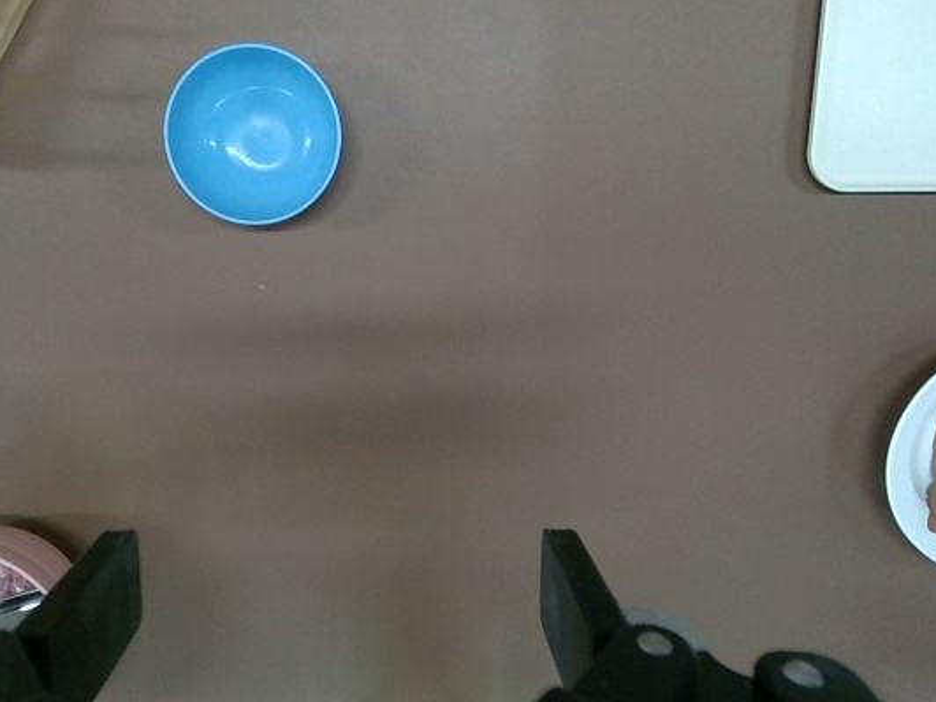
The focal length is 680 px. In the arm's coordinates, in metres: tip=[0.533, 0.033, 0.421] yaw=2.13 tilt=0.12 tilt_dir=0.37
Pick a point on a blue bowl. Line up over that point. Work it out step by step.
Blue bowl: at (252, 134)
Where the gripper would land: (384, 260)
Error right in the picture ≈ -0.103 m
Error up in the picture ≈ 0.107 m
Picture right, in the arm's axes = (cos(yaw), sin(yaw)) = (cos(2.13), sin(2.13)) = (-0.531, 0.848)
Picture up, in the arm's axes = (-sin(yaw), cos(yaw)) = (-0.848, -0.531)
Move = error right × picture right + error up × picture up = -0.103 × (-0.531, 0.848) + 0.107 × (-0.848, -0.531) = (-0.036, -0.144) m
New position = tip + move = (0.533, 0.033) + (-0.036, -0.144) = (0.497, -0.111) m
Length of the move = √((-0.036)² + (-0.144)²) = 0.148 m
Lined up before moving (within 0.02 m)? 0.148 ≥ 0.02, so no
